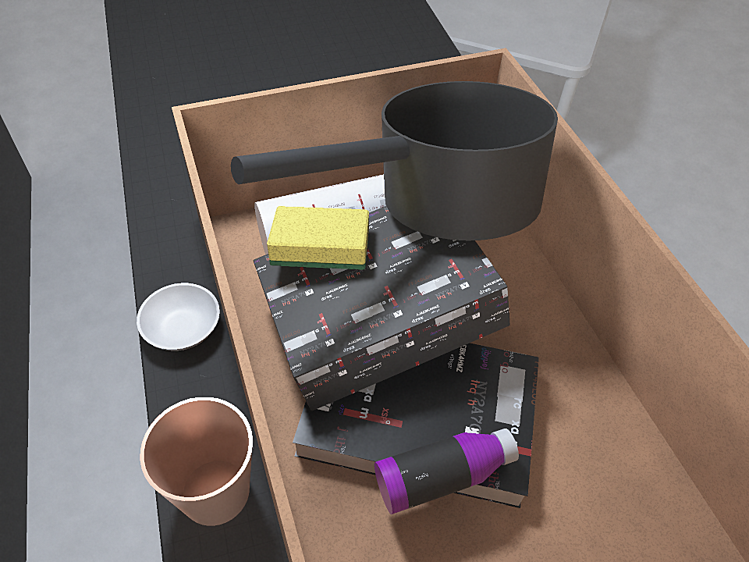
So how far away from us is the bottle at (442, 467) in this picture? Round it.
0.57 m
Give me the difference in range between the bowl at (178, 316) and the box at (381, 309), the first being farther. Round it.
0.12 m
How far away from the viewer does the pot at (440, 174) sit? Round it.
0.60 m
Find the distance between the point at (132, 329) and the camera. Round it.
1.55 m
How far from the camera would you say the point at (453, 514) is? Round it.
0.62 m
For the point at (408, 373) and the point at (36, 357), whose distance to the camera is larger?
The point at (36, 357)
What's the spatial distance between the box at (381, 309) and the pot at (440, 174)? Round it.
0.14 m
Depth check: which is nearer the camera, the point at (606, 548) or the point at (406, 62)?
The point at (606, 548)
